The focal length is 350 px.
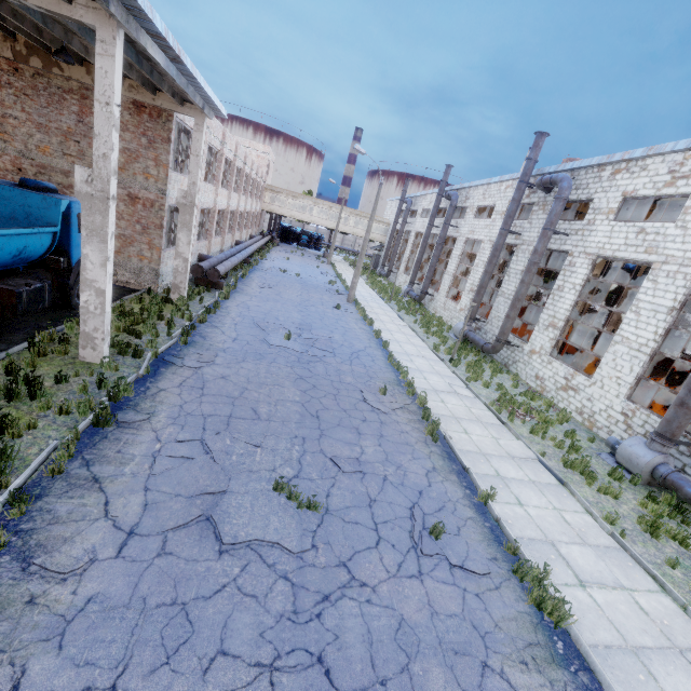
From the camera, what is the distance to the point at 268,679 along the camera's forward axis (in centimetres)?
408

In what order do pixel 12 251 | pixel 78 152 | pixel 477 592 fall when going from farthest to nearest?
pixel 78 152 → pixel 12 251 → pixel 477 592

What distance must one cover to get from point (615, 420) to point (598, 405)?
94 cm

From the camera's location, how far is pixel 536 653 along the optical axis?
5.18 m

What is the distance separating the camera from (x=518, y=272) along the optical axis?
69.1ft

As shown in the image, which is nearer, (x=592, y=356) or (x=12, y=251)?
(x=12, y=251)

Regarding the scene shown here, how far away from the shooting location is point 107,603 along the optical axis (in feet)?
14.4

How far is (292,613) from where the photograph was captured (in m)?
4.82

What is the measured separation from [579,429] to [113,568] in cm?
1587

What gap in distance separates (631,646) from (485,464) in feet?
14.5

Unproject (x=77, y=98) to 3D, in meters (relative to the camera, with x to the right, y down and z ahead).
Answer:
(-10.51, -9.67, 13.54)

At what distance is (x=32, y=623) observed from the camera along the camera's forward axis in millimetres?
4004

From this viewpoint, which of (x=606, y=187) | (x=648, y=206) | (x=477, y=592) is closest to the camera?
(x=477, y=592)

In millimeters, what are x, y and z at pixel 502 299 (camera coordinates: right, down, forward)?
(10039, -2932, 22078)

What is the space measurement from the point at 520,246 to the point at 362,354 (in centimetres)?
1322

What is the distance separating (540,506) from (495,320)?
15.7 meters

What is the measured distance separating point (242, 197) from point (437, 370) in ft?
88.7

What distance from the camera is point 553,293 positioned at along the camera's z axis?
1802cm

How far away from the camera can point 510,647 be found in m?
5.17

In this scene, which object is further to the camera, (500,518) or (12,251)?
(12,251)

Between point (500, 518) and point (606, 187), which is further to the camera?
point (606, 187)

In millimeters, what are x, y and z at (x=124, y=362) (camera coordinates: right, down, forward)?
(-6316, 479, 9883)

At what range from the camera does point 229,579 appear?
16.5ft
